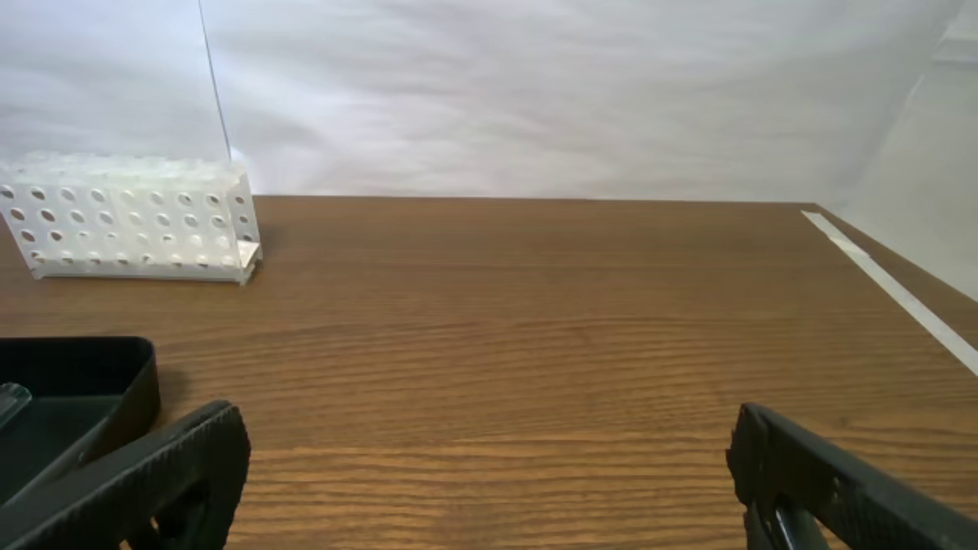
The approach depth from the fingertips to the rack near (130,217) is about 28.2 cm.
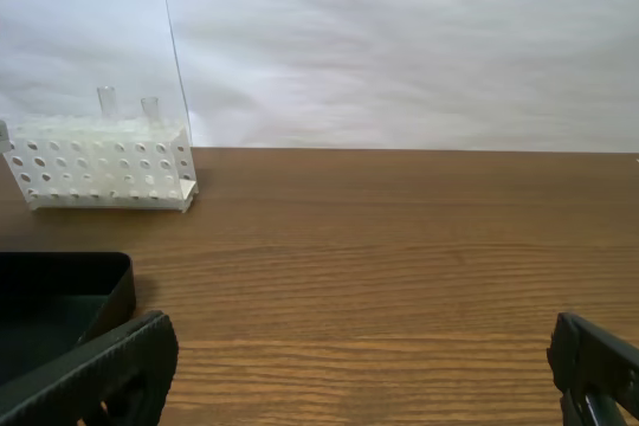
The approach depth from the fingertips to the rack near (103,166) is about 29.6 cm.
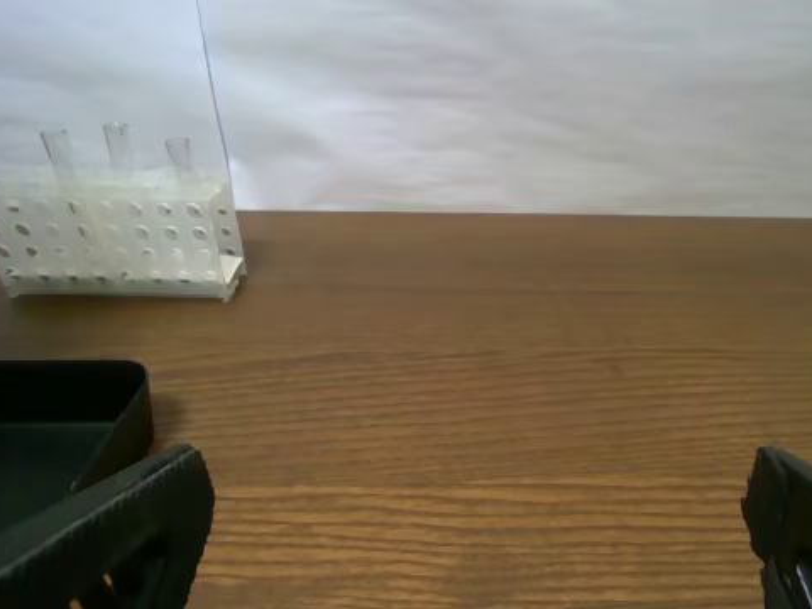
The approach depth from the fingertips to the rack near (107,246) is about 29.5 cm.
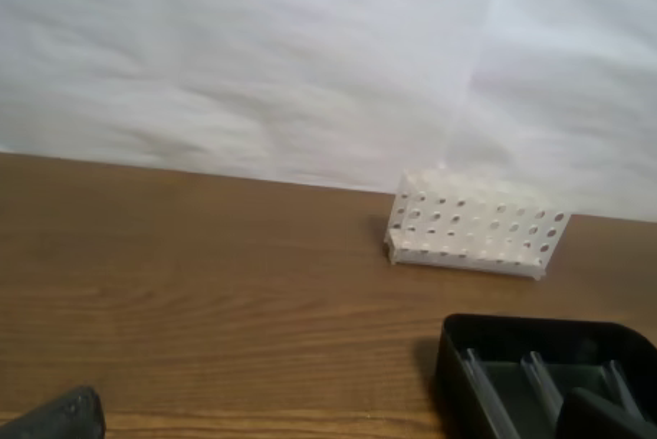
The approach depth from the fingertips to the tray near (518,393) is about 20.5 cm.
